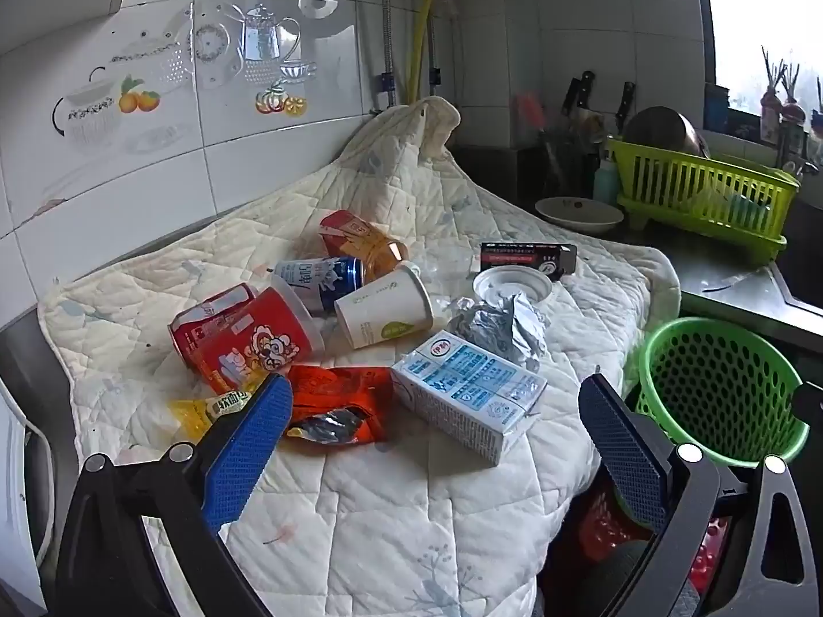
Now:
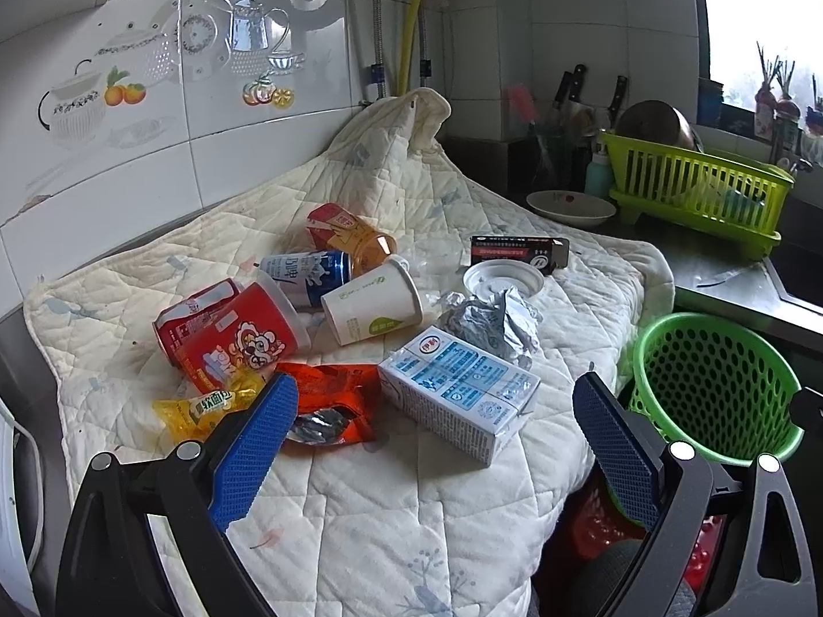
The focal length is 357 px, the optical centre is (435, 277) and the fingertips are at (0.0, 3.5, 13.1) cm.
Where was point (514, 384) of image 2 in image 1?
[522, 386]
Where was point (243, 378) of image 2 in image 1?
[258, 380]
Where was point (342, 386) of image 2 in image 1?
[356, 388]
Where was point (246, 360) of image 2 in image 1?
[261, 362]
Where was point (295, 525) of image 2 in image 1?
[308, 521]
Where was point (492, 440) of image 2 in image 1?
[500, 439]
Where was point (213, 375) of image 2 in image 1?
[229, 377]
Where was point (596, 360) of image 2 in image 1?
[603, 363]
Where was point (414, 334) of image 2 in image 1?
[425, 338]
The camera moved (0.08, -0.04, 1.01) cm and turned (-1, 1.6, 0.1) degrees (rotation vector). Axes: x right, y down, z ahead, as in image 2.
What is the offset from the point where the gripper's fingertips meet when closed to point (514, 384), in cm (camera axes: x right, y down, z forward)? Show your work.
Same point in image 1: (522, 386)
Lens distortion: small
Corrected for the turn = (522, 386) rotated by (1, -1.6, -0.1) degrees = (511, 378)
Shift in y = 378 - 384 = -6 px, too small to triangulate
Estimated depth ≈ 24.0 cm
Right of the camera ≈ 5.6 cm
Down from the camera ≈ 7.6 cm
From the fingertips = (right, down, depth) - fingertips = (5.6, 7.6, 24.0) - (0.0, 3.5, 13.1) = (5.6, 4.1, 10.9) cm
Between the fingers? no
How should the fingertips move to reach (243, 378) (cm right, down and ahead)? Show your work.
Same point in image 1: (258, 380)
Lens distortion: too large to triangulate
Estimated depth ≈ 26.8 cm
Right of the camera ≈ -16.7 cm
Down from the camera ≈ 8.8 cm
From the fingertips = (right, down, depth) - fingertips = (-16.7, 8.8, 26.8) - (0.0, 3.5, 13.1) = (-16.7, 5.3, 13.7) cm
Between the fingers? no
